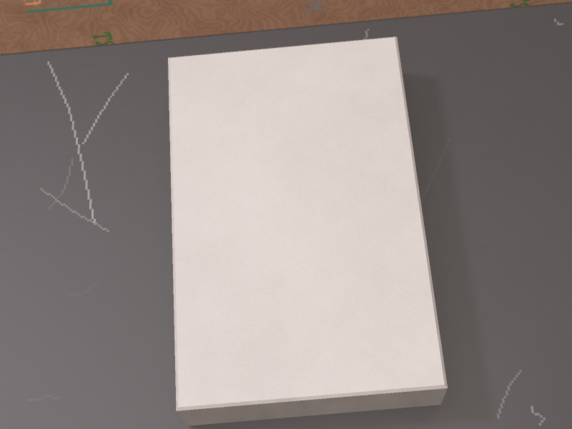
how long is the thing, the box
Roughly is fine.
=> Based on the photo, the length of the box is estimated at 12 centimetres.
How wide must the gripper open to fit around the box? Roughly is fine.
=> A grasp on the box requires a jaw opening of about 7 centimetres.
